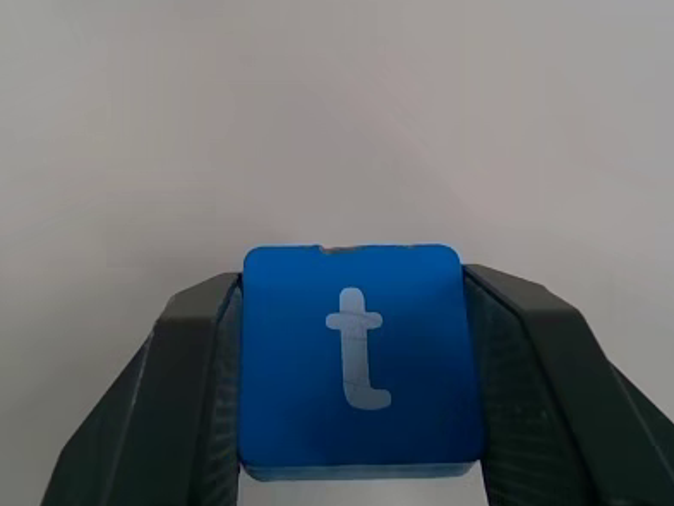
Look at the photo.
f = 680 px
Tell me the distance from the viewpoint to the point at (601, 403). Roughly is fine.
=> ~6 cm
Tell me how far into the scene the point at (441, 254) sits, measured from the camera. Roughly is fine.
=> ~10 cm
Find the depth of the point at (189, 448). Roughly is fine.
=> ~6 cm
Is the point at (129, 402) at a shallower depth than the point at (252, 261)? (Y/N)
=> Y
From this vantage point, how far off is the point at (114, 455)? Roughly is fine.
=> ~6 cm
